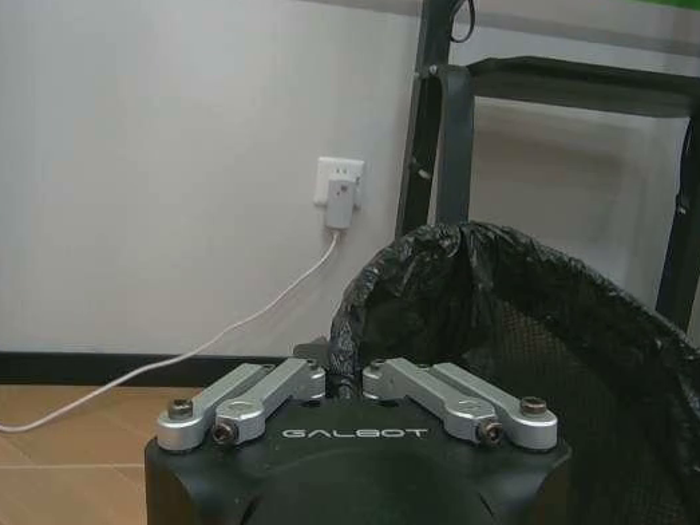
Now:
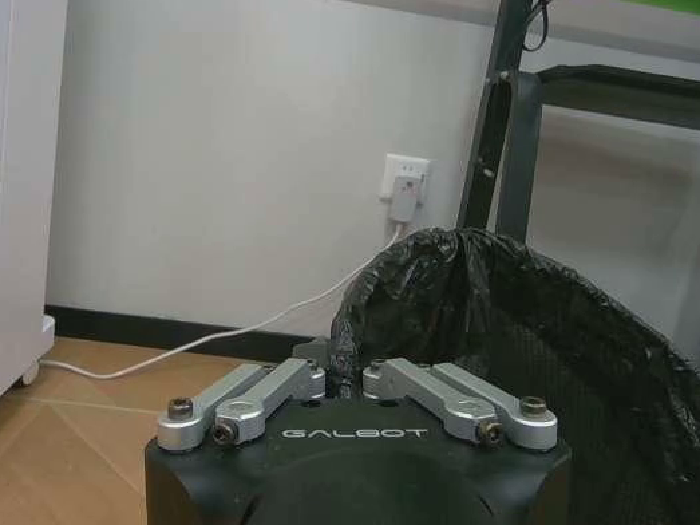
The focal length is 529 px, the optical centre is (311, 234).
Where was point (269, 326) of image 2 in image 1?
[207, 349]
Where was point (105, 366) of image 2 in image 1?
[20, 416]
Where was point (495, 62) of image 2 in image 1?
[424, 55]
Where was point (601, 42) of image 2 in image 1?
[529, 28]
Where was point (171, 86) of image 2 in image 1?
[73, 97]
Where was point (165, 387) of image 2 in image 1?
[93, 432]
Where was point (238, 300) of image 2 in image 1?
[170, 326]
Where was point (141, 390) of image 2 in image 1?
[63, 441]
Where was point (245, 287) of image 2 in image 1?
[176, 311]
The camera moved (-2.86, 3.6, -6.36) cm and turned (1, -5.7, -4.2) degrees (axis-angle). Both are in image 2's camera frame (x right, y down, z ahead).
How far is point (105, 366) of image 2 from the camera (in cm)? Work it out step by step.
Match in image 1: (20, 416)
Lens distortion: small
With the camera's turn undone = (20, 416) rotated by (-1, 5.7, 4.2) degrees = (72, 398)
Disparity in x = 72 - 105 = -33 px
Pixels from centre = 72 - 311 = -239 px
Depth = (focal length × move right - pixels from centre × move ahead) / disparity = (529 × (-2.86) - (-239) × (-6.36)) / (-33) = (-1512.94 - 1520.04) / (-33) = -3032.98 / (-33) = 91.9 cm
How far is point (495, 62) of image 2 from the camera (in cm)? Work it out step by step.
Match in image 1: (424, 55)
Lens distortion: small
With the camera's turn undone = (424, 55) rotated by (-1, 5.7, 4.2) degrees = (492, 71)
Disparity in y = 71 - 62 = 9 px, too small to triangulate
Depth by eye ≈ 83.2 cm
